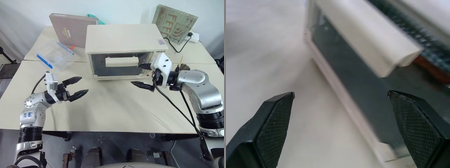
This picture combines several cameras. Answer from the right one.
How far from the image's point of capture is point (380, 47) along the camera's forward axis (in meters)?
0.093

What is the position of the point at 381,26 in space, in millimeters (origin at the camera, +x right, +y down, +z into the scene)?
(34, -43, 100)

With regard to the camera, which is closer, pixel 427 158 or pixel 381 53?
pixel 427 158

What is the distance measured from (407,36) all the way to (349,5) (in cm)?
5.5

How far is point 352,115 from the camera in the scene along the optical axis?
0.199 meters

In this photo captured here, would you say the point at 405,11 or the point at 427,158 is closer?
the point at 427,158

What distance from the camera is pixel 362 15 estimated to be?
10.8 centimetres

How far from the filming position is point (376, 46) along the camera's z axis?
0.095 meters

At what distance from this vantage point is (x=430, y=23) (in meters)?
0.097

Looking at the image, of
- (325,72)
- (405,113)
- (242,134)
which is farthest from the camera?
(325,72)

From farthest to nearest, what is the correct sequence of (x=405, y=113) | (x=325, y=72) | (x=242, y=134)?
1. (x=325, y=72)
2. (x=405, y=113)
3. (x=242, y=134)

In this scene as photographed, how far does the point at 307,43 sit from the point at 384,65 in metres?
0.200

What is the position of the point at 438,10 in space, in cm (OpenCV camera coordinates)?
(6.8, -4.9, 9.1)

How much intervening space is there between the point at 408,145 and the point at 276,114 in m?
0.073

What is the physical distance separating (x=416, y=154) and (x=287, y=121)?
0.242ft

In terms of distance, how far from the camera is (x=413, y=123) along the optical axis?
0.236 feet

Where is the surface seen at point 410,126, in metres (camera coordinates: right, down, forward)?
(0.040, 0.023, 0.074)

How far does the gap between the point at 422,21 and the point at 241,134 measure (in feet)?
0.433

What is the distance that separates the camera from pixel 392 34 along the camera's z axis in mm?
96

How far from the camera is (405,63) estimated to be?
8.9 centimetres

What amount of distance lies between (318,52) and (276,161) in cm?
20.0

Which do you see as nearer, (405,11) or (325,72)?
(405,11)

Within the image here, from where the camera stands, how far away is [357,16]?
108 mm
